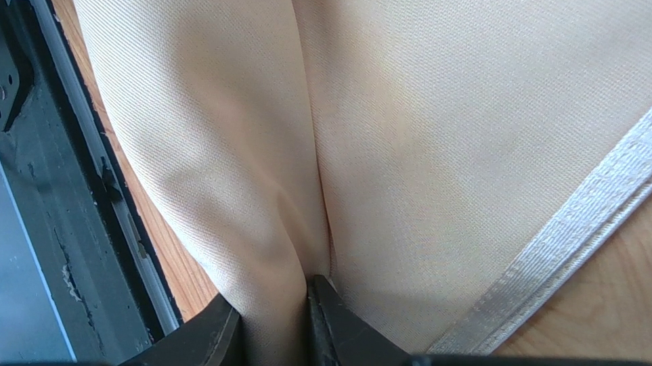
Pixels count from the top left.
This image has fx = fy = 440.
From the fingertips, the distance to the cloth seen at (367, 130) comes to 5.8 cm.
